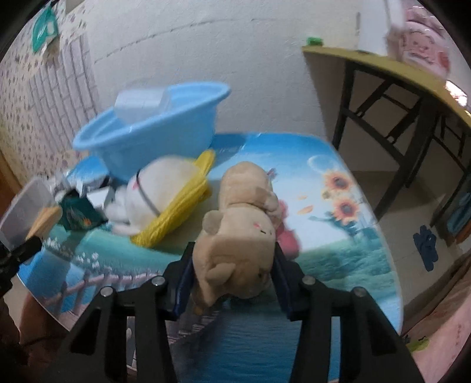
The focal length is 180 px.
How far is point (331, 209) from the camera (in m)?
0.180
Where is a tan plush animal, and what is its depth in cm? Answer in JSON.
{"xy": [234, 246], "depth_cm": 9.2}
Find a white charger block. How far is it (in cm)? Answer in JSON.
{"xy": [100, 197], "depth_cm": 18.4}
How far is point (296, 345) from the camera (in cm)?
9.2
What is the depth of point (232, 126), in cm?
75.1
